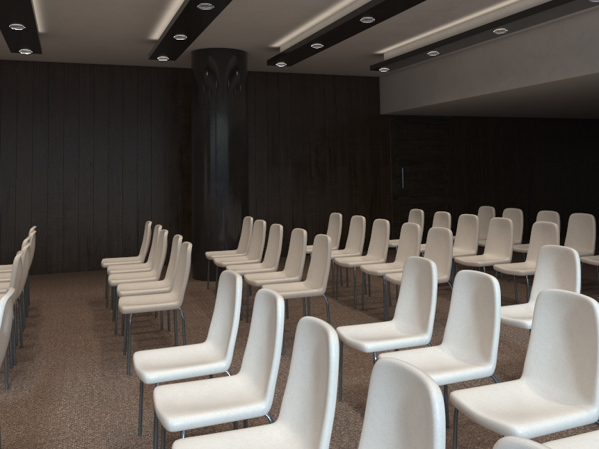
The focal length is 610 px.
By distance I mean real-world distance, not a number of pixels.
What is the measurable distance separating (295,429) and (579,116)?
11.6 metres

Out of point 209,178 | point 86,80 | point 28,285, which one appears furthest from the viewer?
point 86,80

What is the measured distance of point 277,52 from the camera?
8.47 m

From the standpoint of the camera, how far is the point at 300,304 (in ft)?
22.5

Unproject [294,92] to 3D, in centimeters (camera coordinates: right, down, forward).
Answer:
(-9, -228, 1035)

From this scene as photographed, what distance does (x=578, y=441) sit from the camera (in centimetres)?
231

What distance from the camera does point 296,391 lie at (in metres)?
2.47

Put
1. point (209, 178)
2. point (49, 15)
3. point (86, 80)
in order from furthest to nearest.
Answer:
point (86, 80) > point (209, 178) > point (49, 15)

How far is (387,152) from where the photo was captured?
36.3 ft

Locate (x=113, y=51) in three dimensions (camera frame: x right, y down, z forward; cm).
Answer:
(-259, -239, 826)

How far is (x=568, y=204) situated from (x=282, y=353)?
9608mm

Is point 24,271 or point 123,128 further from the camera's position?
point 123,128

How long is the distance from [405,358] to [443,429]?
1.72 metres

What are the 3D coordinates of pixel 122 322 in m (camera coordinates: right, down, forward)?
(-1.59, 0.87, 5.70)

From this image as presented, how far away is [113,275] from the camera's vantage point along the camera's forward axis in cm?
608

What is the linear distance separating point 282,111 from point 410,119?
2.52 metres

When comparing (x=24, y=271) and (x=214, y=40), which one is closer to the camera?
(x=24, y=271)

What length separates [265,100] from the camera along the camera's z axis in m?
10.2

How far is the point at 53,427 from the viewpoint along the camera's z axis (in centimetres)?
376

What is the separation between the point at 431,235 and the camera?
595cm

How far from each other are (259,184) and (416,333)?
22.1ft

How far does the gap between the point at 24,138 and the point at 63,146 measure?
1.82 ft
